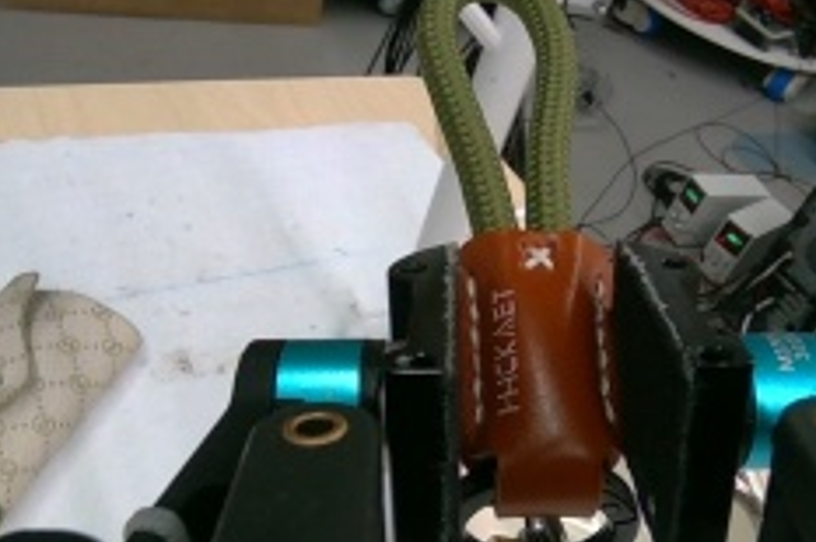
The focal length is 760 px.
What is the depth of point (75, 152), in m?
0.449
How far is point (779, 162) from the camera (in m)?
2.375
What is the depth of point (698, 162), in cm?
221.6
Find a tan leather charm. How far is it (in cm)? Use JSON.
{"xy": [534, 274], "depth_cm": 11.2}
